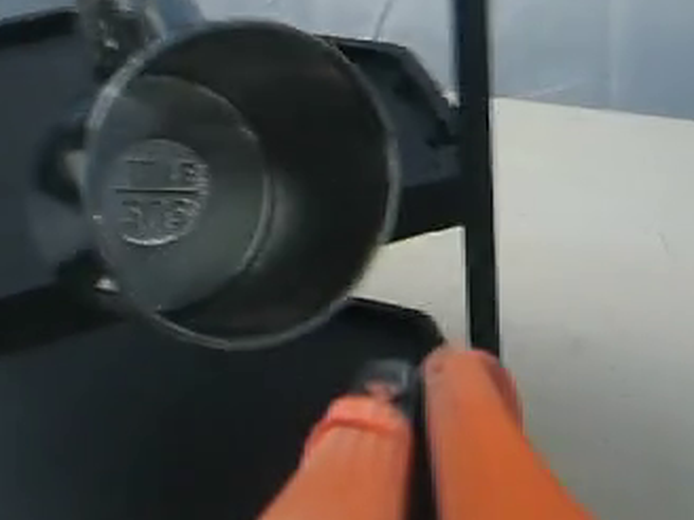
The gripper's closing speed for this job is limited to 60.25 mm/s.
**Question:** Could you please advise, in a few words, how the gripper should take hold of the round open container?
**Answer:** Gently, by its rim or side

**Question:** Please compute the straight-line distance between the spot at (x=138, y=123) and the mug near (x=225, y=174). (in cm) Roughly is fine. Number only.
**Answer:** 3

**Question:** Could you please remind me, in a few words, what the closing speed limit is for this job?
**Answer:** 60.25 mm/s

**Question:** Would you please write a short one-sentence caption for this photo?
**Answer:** An orange gripper reaches near a shiny cup in front of black shelves.

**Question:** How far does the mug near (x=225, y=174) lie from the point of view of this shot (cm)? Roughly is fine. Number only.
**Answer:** 33

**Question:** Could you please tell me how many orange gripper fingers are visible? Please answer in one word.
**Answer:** Two

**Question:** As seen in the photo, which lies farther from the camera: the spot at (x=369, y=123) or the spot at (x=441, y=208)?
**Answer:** spot at (x=441, y=208)

